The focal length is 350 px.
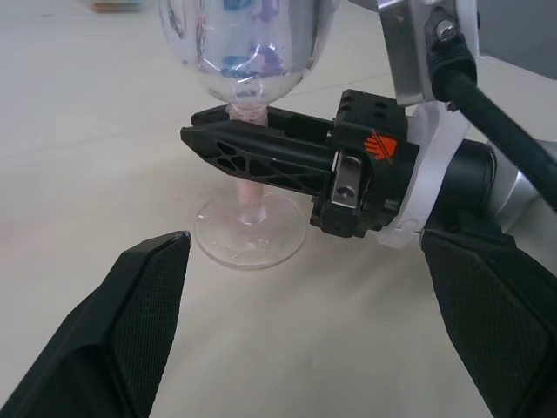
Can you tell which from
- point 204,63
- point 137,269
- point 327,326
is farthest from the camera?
point 327,326

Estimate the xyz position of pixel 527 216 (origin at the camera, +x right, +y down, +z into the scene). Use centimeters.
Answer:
(10.1, 0.2, 13.8)

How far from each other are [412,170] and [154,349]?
0.364ft

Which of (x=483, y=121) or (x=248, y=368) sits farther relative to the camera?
(x=248, y=368)

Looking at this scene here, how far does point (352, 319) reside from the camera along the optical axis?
7.11 inches

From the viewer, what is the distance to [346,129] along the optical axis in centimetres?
14.2

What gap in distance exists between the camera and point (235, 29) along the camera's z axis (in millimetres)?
123

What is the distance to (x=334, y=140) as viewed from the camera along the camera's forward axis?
0.143 m

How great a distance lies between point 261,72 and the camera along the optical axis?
0.433 ft

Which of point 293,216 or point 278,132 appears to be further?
point 293,216

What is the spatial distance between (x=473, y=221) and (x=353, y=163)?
0.178ft

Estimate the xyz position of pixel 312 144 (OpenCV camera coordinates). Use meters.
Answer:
(0.015, -0.029, 0.150)

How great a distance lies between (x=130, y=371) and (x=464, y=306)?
0.235ft

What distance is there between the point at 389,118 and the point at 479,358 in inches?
4.14

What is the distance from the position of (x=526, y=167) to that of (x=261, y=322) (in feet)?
0.432

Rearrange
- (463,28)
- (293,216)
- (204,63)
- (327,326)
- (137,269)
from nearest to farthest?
1. (137,269)
2. (463,28)
3. (204,63)
4. (327,326)
5. (293,216)

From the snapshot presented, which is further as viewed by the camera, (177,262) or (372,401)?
(372,401)

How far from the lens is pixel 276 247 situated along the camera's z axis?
21.0 cm

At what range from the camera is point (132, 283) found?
0.068 m

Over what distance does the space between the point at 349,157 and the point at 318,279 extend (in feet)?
0.270

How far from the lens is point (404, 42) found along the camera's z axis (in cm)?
11.0

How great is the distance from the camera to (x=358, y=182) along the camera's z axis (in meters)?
0.141

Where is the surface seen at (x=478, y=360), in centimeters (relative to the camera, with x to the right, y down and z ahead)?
(4.3, 3.2, 7.3)
